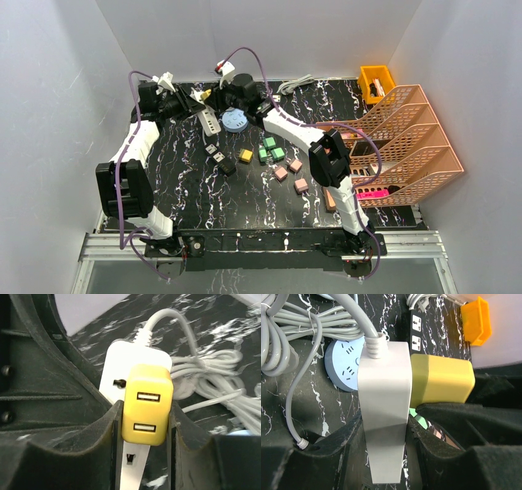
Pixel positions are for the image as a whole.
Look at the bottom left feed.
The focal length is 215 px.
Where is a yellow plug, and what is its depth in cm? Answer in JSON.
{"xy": [148, 404], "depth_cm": 12.2}
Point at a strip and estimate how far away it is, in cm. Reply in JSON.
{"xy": [129, 360], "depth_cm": 15.8}
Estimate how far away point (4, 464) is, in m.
0.035
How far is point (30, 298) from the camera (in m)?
0.127
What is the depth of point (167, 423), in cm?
12.5
